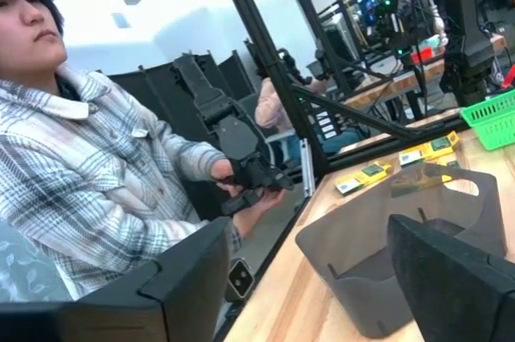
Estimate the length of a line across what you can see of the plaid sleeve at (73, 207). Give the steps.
Actual span ≈ 11.5 cm
Opposite edges: (54, 249), (86, 181)
Span in the image = sqrt((86 - 54)^2 + (249 - 181)^2) = 75 px
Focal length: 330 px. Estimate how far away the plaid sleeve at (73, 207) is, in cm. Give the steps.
Distance = focal length * actual span / span in the image = 330 * 11.5 / 75 = 50.6 cm
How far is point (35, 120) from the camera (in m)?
0.569
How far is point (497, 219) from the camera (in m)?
0.302
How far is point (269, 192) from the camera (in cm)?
58.7
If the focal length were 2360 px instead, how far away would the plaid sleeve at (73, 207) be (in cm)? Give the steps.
Distance = focal length * actual span / span in the image = 2360 * 11.5 / 75 = 361.9 cm
